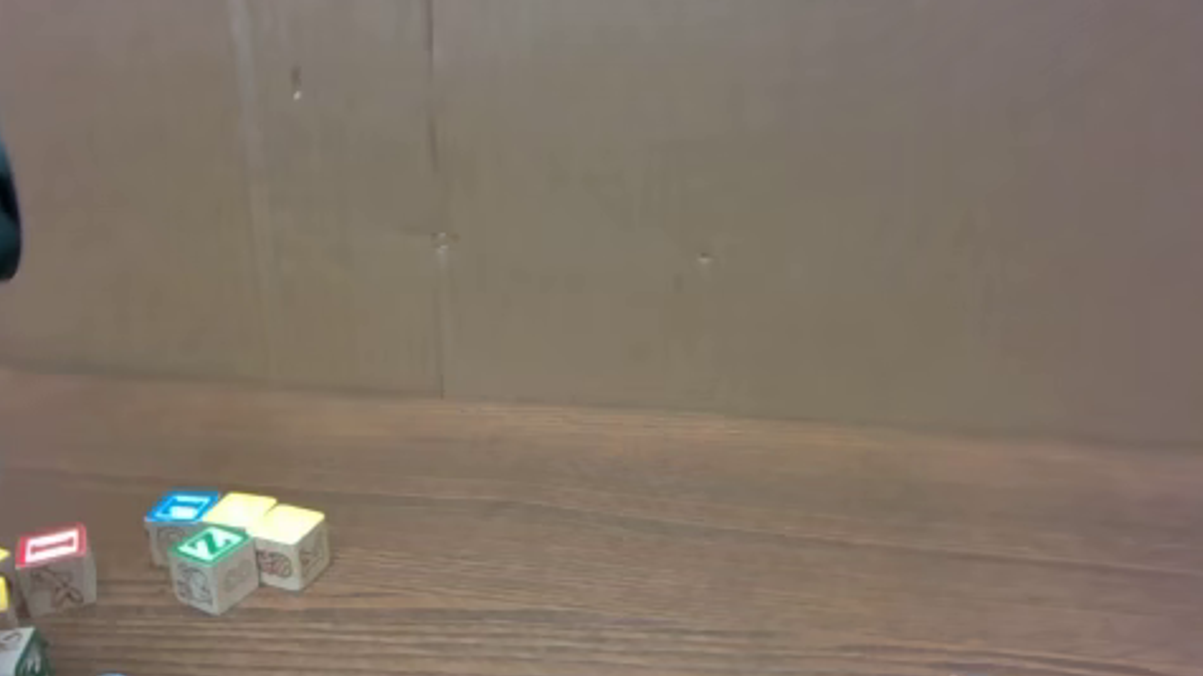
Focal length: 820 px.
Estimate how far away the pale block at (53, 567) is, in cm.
40.5
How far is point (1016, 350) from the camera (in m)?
0.56
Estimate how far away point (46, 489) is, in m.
0.52
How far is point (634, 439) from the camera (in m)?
0.58
